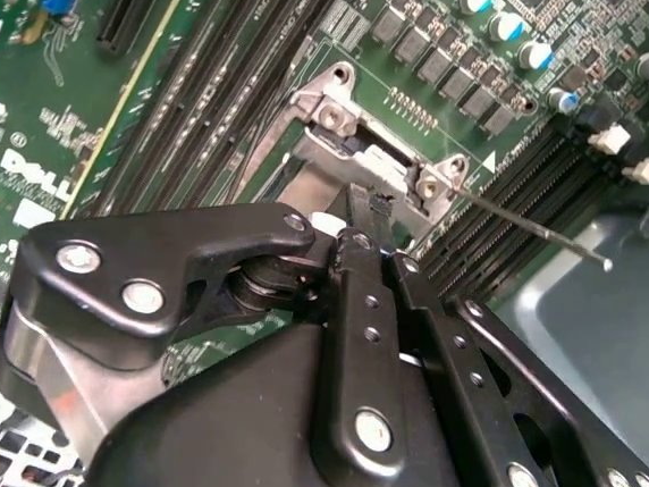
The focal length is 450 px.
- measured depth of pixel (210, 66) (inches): 5.9
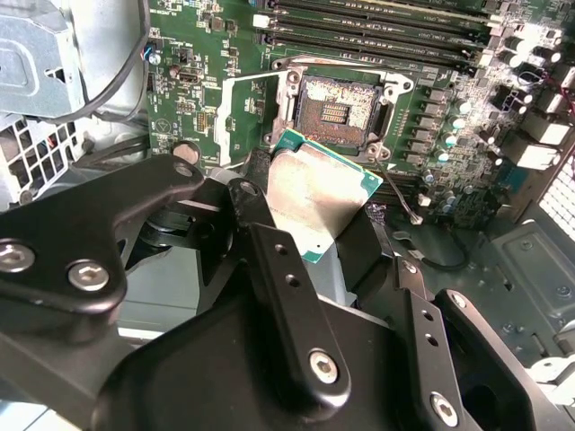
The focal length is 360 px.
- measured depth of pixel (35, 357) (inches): 2.2
